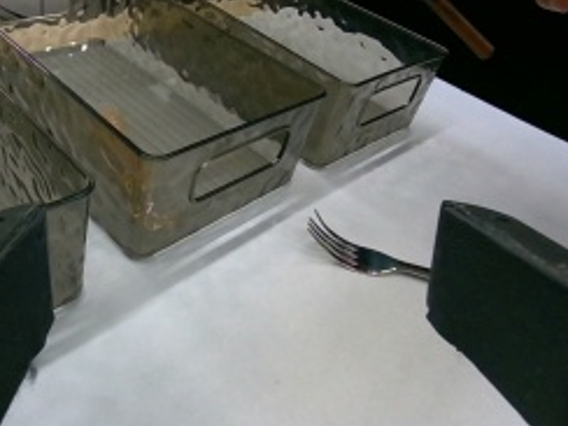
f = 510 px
Operator: Estimate the distance between the camera and the spot at pixel [245, 240]. Use mm. No need to be exact.
Robot: ~325 millimetres
Operator: 190 millimetres — is the spot at pixel [136, 105] closer than that to the camera?
Robot: no
Operator: Say whether the spot at pixel [366, 98] is located less than 220 millimetres from the camera that shot this.
Robot: no
Operator: The spot at pixel [434, 394] and the spot at pixel [3, 247]: which one is nearer to the camera?
Robot: the spot at pixel [3, 247]
Operator: The spot at pixel [136, 105] from the spot at pixel [159, 296], distance? Use mm. No need to be exact.
Robot: ~194 millimetres
Operator: Depth comparison between the spot at pixel [159, 296] and the spot at pixel [268, 3]: which is farther?
Robot: the spot at pixel [268, 3]
Operator: What distance separates the spot at pixel [268, 3] from the spot at pixel [366, 98]? Use mm. No need to be exact.
Robot: ~242 millimetres
Operator: Please give distance of the spot at pixel [434, 394] from the spot at pixel [245, 240]. Use mm. No need to be exact.
Robot: ~134 millimetres
